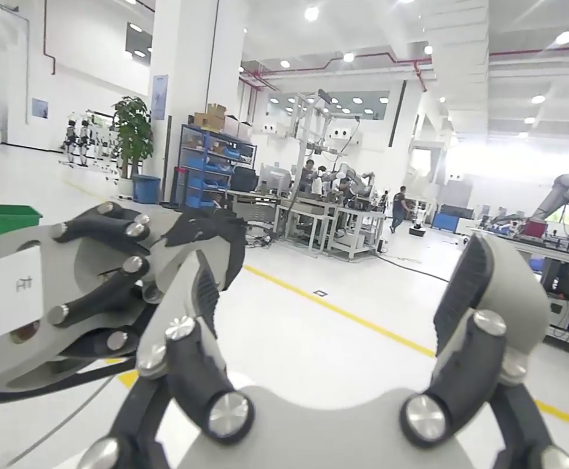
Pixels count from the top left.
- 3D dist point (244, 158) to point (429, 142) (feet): 18.6
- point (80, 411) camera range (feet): 3.9
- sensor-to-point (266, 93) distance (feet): 28.0
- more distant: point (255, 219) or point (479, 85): point (479, 85)
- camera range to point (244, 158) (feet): 18.2
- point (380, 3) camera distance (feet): 19.7
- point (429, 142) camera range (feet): 23.8
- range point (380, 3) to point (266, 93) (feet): 13.2
